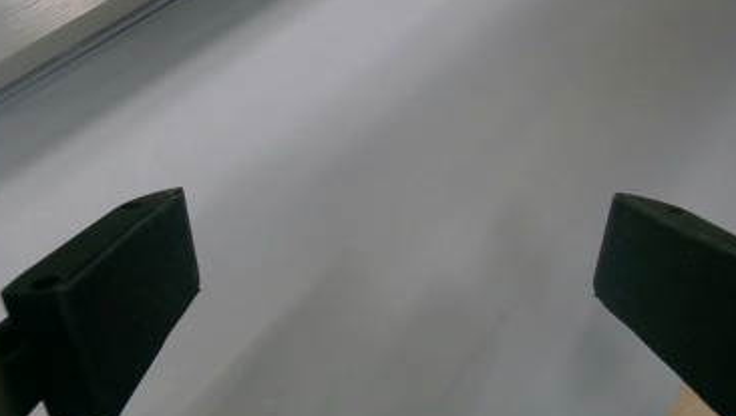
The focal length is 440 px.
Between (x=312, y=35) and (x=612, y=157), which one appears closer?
(x=612, y=157)

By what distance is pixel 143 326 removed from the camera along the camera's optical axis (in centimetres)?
7.4

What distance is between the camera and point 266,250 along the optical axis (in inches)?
5.49

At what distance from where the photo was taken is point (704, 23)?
18.5 cm

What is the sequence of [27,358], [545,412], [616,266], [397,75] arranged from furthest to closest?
[397,75]
[545,412]
[616,266]
[27,358]

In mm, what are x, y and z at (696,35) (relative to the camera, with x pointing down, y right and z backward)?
(-72, 136, -182)

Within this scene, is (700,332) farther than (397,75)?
No

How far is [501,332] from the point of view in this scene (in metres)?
0.122

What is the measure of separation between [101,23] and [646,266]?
0.722ft

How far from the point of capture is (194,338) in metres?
0.125

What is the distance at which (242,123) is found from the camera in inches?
6.64

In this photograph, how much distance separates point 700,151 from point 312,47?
0.153m

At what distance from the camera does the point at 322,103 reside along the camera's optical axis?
17.2 centimetres

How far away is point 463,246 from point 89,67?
17.7cm

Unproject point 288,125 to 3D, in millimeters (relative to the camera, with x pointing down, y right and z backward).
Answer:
(-31, -30, -167)

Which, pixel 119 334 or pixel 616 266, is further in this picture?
pixel 616 266

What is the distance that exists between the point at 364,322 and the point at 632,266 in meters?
0.070

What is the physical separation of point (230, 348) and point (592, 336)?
102 millimetres

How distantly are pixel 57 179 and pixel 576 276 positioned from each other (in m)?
0.182

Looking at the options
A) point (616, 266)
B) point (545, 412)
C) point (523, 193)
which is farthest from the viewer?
point (523, 193)

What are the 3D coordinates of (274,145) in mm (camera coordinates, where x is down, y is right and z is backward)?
(-23, -35, -162)

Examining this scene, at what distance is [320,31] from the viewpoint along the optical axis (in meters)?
0.195

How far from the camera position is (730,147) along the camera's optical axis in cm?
15.2
